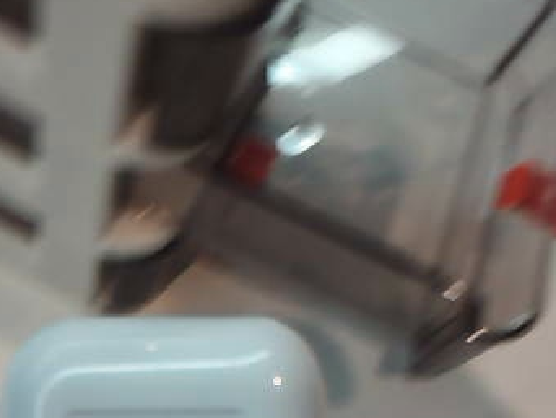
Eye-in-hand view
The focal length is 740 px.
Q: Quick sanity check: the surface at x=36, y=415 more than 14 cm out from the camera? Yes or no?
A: no
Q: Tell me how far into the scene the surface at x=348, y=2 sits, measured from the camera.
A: Relative to the camera, the surface at x=348, y=2 sits at a depth of 35.7 cm.
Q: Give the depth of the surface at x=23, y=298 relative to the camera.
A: The surface at x=23, y=298 is at a depth of 25.1 cm.
